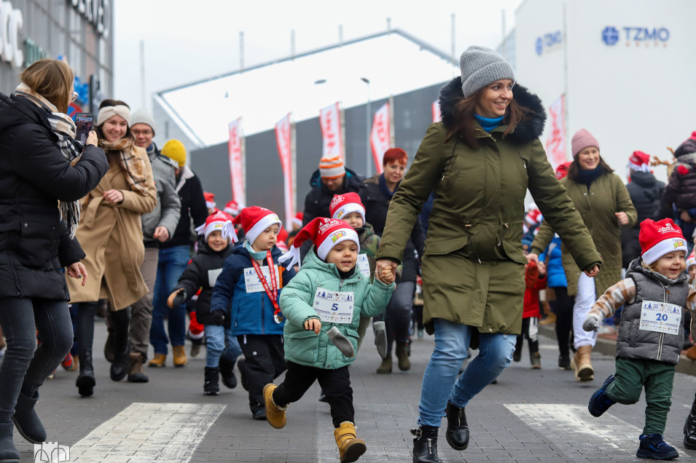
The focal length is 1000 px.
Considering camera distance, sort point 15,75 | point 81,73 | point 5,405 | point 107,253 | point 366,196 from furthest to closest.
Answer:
point 81,73 > point 15,75 > point 366,196 > point 107,253 > point 5,405

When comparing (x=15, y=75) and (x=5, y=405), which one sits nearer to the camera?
(x=5, y=405)

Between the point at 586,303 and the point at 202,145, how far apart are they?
37307 millimetres

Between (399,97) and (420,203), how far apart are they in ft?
129

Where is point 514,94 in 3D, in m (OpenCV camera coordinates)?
(0.91, -0.75, 5.49)

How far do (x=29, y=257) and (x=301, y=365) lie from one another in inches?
61.7

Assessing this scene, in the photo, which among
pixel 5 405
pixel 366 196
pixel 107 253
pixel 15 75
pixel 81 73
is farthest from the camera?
pixel 81 73

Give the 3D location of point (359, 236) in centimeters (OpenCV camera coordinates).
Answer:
(10, 4, 895)

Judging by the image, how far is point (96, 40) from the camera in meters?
41.8

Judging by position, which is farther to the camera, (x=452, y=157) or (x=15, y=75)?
(x=15, y=75)

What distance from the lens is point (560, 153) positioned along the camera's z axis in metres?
31.9

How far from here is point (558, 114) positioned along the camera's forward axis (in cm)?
3262

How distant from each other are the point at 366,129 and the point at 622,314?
38748 millimetres

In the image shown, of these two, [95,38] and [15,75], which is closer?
[15,75]

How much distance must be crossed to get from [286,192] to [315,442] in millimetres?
30752

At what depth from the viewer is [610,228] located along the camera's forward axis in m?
9.25

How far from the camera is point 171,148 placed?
33.6 ft

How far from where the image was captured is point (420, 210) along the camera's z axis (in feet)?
18.2

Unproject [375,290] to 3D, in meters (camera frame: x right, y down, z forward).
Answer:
(0.15, 0.31, 5.31)

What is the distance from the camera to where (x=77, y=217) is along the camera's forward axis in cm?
541

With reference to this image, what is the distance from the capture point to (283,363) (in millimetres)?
7064

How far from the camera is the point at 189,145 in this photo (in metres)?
45.7

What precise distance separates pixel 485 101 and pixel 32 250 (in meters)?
2.46
